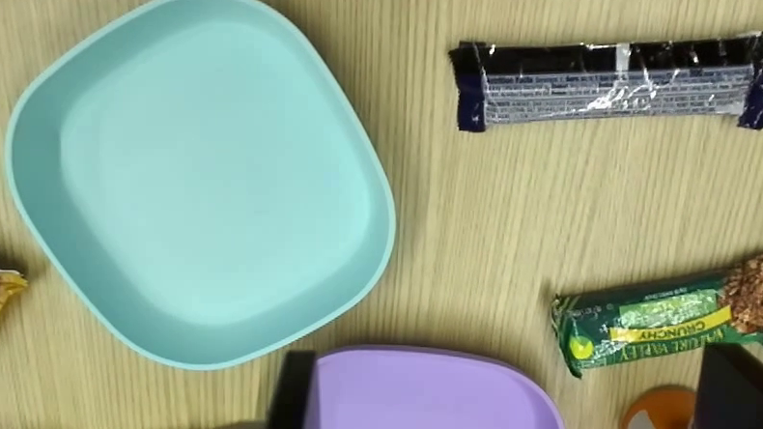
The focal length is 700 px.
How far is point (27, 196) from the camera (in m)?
0.38
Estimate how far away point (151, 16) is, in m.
0.34
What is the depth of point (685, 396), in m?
0.43
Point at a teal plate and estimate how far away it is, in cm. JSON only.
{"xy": [200, 188], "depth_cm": 40.0}
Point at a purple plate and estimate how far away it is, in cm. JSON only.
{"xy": [436, 422], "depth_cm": 45.2}
